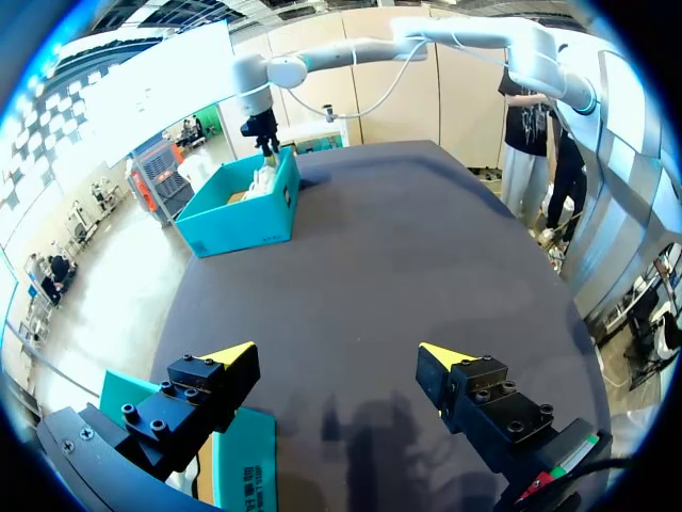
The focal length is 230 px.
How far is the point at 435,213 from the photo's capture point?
55.1 centimetres

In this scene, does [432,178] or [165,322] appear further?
[432,178]

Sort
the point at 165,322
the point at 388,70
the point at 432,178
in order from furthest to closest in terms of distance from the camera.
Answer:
the point at 388,70 > the point at 432,178 > the point at 165,322

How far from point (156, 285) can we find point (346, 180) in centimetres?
226.7

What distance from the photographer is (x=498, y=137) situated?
69.04 inches

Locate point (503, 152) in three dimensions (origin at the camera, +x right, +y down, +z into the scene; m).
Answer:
(1.903, -1.263, 1.861)

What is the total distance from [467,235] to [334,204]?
379mm

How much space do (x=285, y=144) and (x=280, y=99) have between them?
2.298 ft

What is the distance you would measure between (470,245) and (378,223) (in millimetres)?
233

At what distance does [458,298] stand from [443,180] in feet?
1.54

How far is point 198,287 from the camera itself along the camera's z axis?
1.632ft

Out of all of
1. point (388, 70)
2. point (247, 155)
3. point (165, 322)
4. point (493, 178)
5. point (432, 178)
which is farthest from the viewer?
point (247, 155)

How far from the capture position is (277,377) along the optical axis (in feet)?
1.07

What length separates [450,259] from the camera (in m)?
0.44

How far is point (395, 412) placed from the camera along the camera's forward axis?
0.26m

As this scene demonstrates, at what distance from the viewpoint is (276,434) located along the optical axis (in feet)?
0.84

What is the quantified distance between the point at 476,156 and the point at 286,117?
217.7 centimetres

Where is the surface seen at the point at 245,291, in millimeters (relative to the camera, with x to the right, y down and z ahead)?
(-206, 67, 466)

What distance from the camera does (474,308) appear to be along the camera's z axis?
0.35 meters

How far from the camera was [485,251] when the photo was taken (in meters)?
0.44

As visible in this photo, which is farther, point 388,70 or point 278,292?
point 388,70

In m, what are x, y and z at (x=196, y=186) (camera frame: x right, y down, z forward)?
(-1.900, -1.002, 2.458)

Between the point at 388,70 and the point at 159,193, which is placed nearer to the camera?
the point at 388,70
